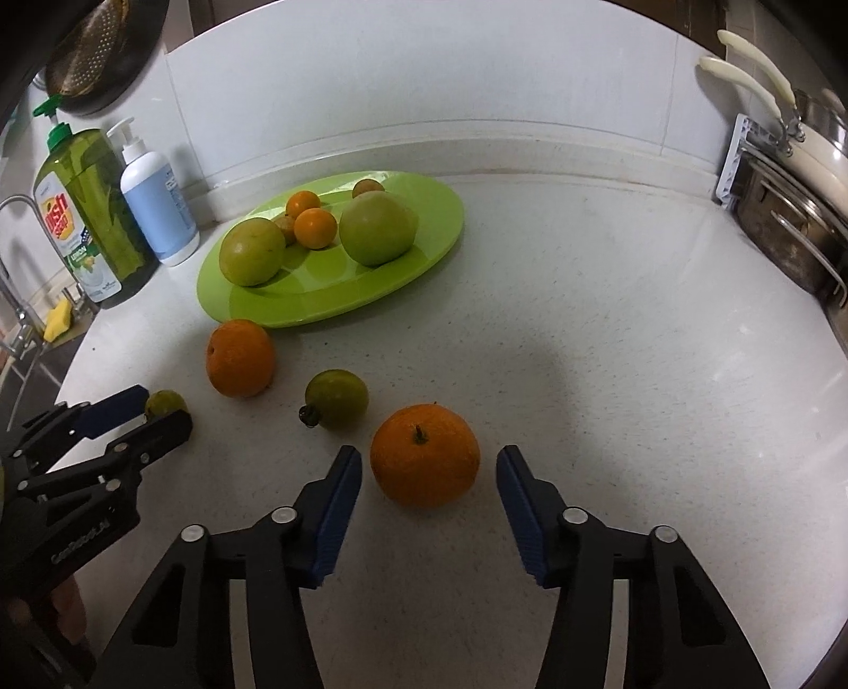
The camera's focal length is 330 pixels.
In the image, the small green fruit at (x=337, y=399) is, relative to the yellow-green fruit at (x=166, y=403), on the right.
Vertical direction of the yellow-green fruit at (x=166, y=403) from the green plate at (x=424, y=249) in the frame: down
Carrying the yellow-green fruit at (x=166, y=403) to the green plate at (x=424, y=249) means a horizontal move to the right in the frame.
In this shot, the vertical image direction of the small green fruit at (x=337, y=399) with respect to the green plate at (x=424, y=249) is down.
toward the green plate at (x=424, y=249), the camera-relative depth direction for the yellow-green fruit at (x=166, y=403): farther
